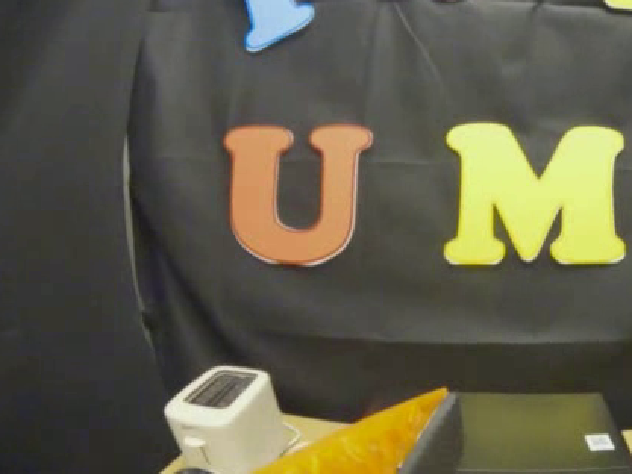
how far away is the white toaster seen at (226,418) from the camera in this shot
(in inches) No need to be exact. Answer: 26
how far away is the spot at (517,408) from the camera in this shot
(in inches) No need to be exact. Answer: 23
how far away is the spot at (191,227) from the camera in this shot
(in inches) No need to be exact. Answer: 42
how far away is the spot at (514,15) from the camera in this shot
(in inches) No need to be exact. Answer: 33
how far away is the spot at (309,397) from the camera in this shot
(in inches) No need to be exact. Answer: 40
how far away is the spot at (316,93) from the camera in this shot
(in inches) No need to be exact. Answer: 39
